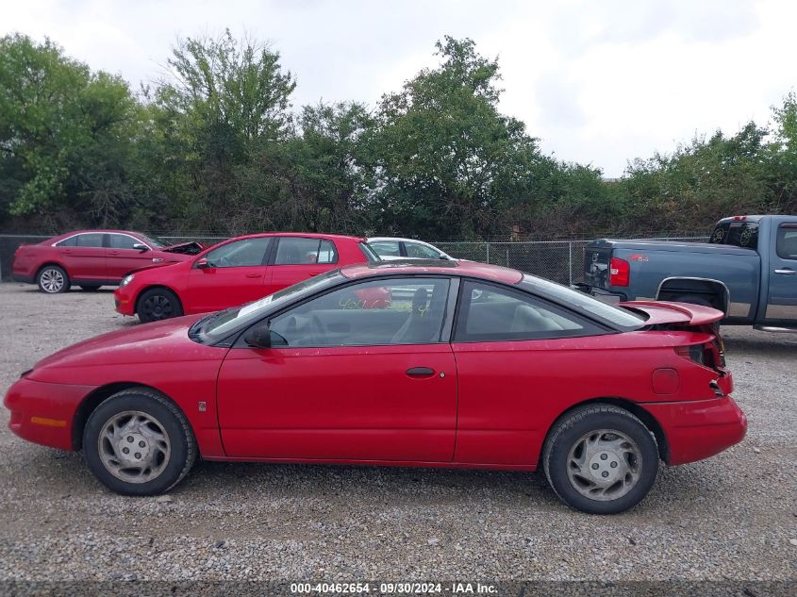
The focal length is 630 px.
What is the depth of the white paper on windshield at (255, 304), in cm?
437.1
